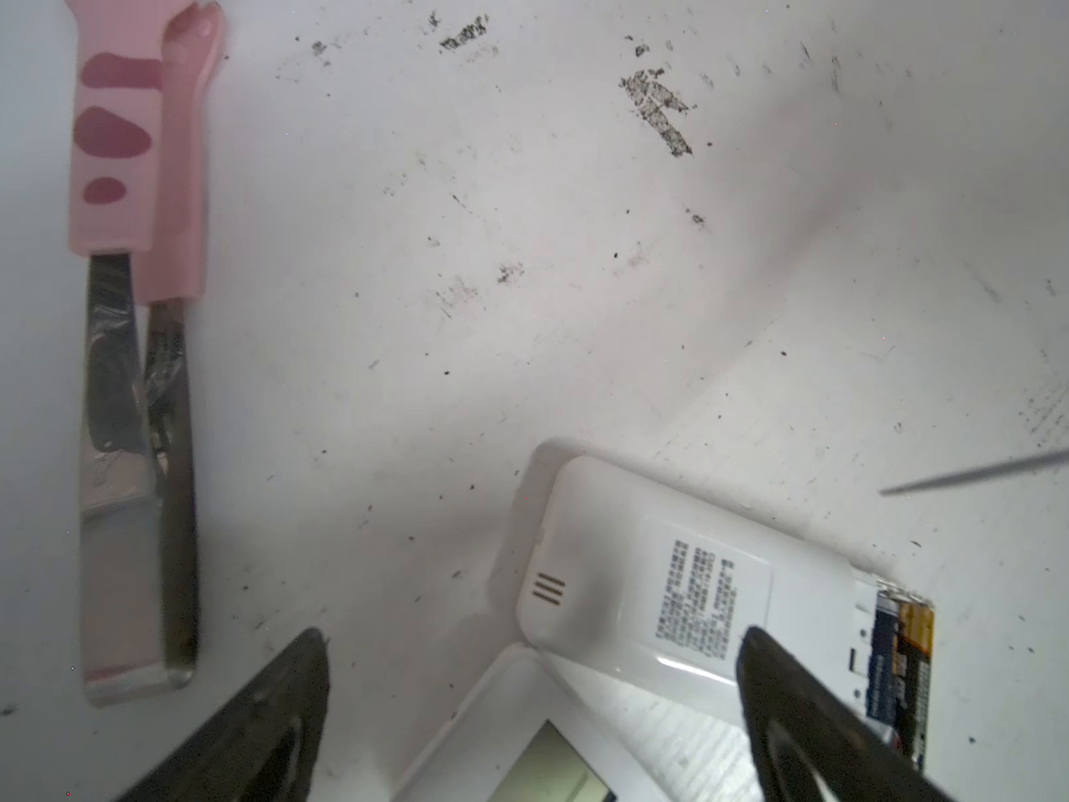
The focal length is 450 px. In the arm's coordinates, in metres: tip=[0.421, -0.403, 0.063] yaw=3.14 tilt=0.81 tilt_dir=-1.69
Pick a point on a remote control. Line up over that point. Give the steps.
Remote control: at (648, 590)
Going straight down, the gripper lands at: (507, 623)
Gap right in the picture ~ 0.040 m
Gap up in the picture ~ 0.009 m
Picture right, in the arm's axes = (cos(yaw), sin(yaw)) = (cos(3.14), sin(3.14)) = (-1.000, 0.002)
Picture up, in the arm's axes = (-sin(yaw), cos(yaw)) = (-0.002, -1.000)
Move = gap right * picture right + gap up * picture up = 0.040 * (-1.000, 0.002) + 0.009 * (-0.002, -1.000) = (-0.040, -0.009) m
New position = tip + move = (0.421, -0.403) + (-0.040, -0.009) = (0.381, -0.412) m
Length of the move = sqrt((-0.040)**2 + (-0.009)**2) = 0.041 m
Lined up before the move (within 0.02 m)? 0.041 >= 0.02, so no
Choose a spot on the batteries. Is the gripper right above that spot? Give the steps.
Batteries: at (900, 660)
Going straight down, the gripper lands at: (507, 623)
Gap right in the picture ~ 0.118 m
Gap up in the picture ~ -0.011 m
Picture right, in the arm's axes = (cos(yaw), sin(yaw)) = (cos(3.14), sin(3.14)) = (-1.000, 0.002)
Picture up, in the arm's axes = (-sin(yaw), cos(yaw)) = (-0.002, -1.000)
Move = gap right * picture right + gap up * picture up = 0.118 * (-1.000, 0.002) + (-0.011) * (-0.002, -1.000) = (-0.118, 0.011) m
New position = tip + move = (0.421, -0.403) + (-0.118, 0.011) = (0.303, -0.392) m
Length of the move = sqrt((-0.118)**2 + 0.011**2) = 0.119 m
Lined up (within 0.02 m)? 0.119 >= 0.02, so no
